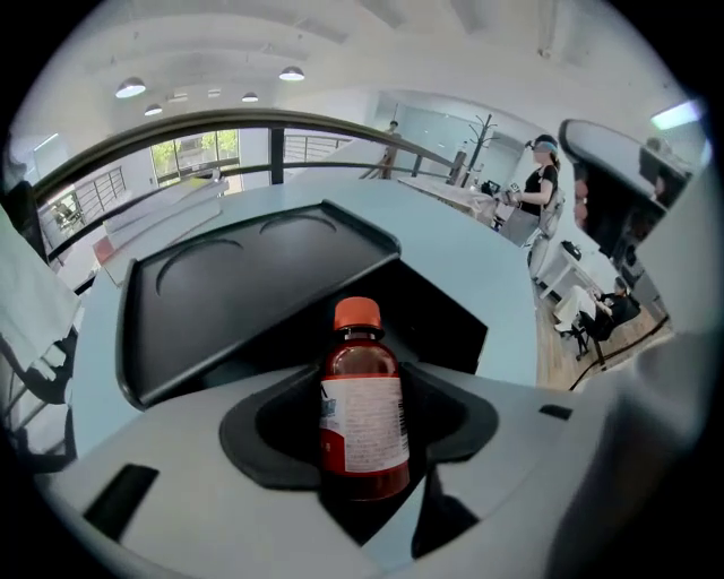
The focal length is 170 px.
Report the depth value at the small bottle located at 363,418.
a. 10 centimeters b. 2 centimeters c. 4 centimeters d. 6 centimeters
d.
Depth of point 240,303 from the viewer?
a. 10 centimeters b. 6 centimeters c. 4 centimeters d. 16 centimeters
a.
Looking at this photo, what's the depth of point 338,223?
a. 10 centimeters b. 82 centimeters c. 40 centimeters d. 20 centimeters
d.
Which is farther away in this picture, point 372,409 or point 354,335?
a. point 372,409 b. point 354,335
b.
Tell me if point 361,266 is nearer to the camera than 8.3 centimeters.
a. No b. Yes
a.
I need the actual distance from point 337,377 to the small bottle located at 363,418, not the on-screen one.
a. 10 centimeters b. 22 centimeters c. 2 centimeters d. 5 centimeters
c.
